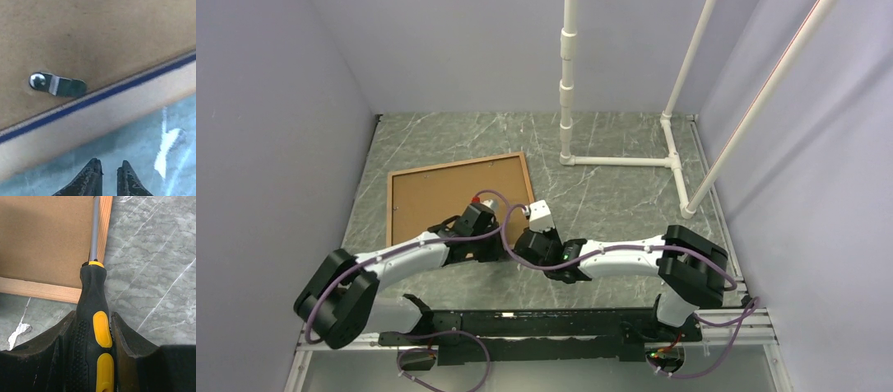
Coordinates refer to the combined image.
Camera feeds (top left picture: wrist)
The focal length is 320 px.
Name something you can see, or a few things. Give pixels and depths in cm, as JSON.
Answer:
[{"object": "metal clip", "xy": [58, 85], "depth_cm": 12.8}]

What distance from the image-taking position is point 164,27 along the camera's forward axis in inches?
5.44

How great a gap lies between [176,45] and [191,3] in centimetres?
1.8

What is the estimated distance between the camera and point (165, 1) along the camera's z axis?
0.134 meters

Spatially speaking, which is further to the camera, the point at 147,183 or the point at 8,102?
the point at 147,183

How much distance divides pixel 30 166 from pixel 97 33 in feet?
0.198

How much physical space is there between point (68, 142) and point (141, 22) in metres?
0.058

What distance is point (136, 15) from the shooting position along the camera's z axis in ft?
0.433

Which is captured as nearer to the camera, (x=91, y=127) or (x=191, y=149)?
(x=91, y=127)

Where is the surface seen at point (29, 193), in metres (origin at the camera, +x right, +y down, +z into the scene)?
(-0.033, 0.046, 0.155)

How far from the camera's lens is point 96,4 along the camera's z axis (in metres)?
0.125

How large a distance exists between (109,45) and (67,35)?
0.058 ft

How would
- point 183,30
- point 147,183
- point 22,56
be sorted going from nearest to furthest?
point 22,56, point 183,30, point 147,183

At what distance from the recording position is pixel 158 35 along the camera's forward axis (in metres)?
0.139

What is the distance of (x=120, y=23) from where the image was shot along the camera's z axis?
0.131m

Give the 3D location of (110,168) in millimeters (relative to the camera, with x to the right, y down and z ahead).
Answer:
(7, 37, 167)

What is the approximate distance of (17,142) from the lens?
12.6cm

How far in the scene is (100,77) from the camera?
136mm
